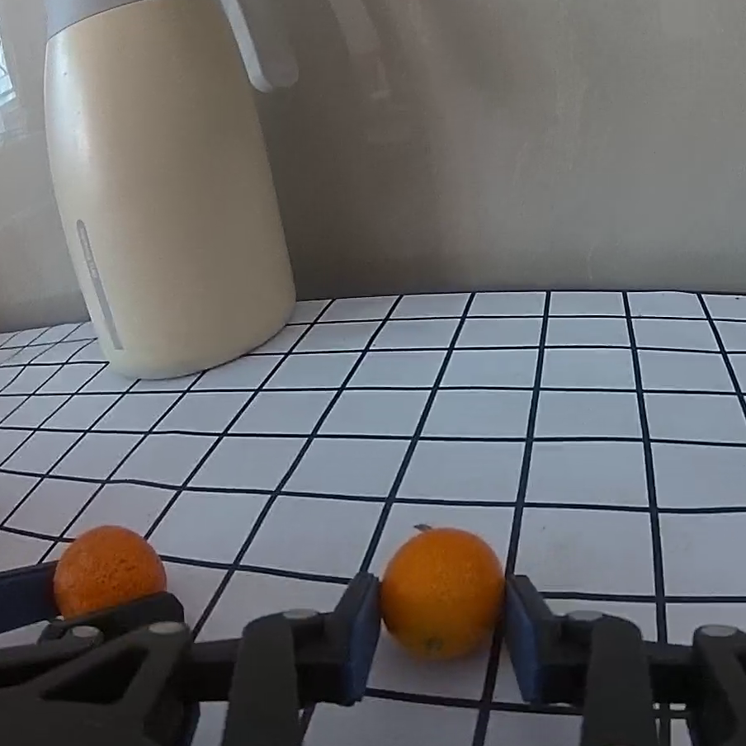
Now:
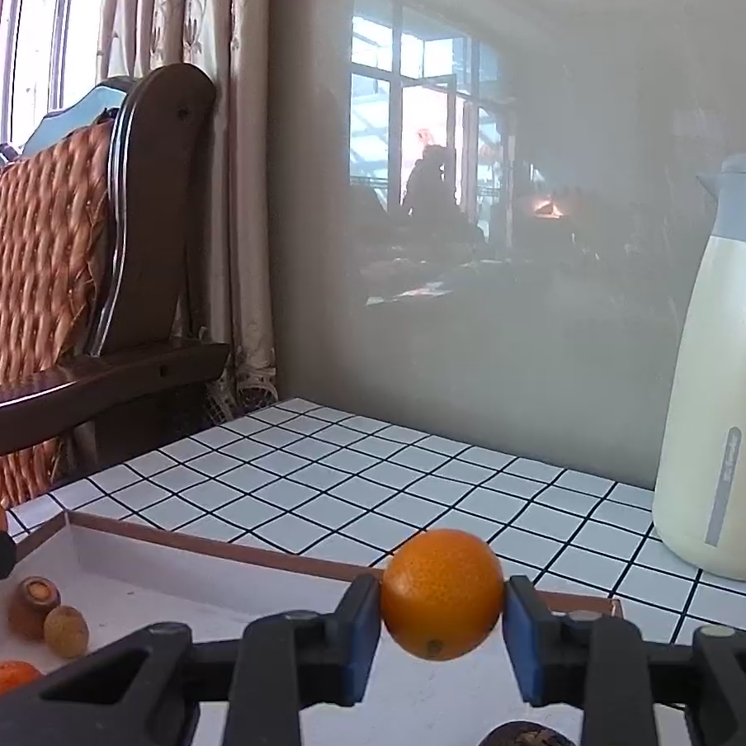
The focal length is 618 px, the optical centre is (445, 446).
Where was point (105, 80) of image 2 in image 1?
out of view
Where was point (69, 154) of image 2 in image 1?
out of view
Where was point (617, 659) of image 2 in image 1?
on the gripper
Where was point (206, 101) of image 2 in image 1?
out of view
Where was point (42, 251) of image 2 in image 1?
out of view
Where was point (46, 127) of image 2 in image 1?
out of view
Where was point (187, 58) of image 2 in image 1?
out of view
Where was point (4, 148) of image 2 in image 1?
out of view
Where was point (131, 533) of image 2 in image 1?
out of view
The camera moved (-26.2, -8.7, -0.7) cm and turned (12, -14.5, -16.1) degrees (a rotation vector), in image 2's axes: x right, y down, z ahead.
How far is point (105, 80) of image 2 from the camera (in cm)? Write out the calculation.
In image 1: out of view, so can't triangulate
Depth by eye ~ 65.5 cm
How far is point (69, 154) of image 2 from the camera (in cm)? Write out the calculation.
In image 1: out of view, so can't triangulate
Depth by eye ~ 61.2 cm
